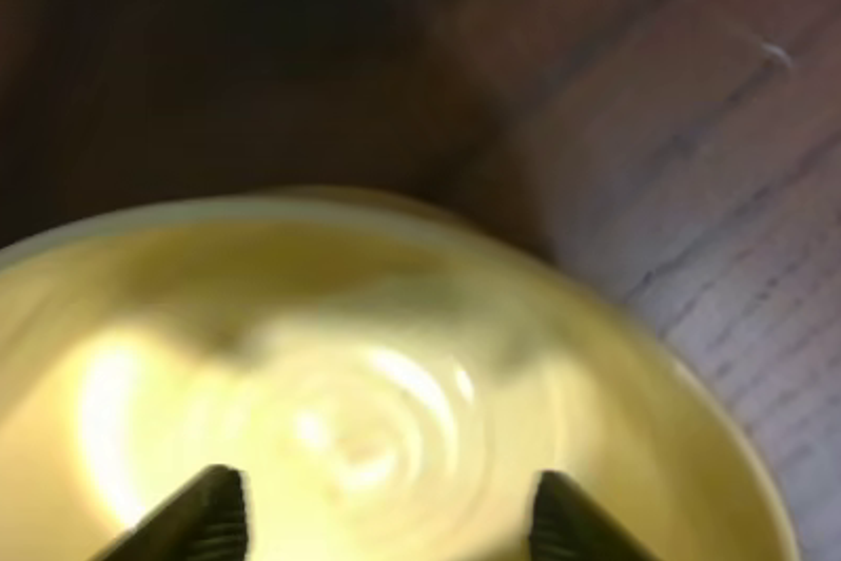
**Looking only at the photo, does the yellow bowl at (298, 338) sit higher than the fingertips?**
yes

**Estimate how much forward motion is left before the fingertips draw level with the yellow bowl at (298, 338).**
2.7 centimetres

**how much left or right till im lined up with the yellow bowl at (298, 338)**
left 1.3 centimetres

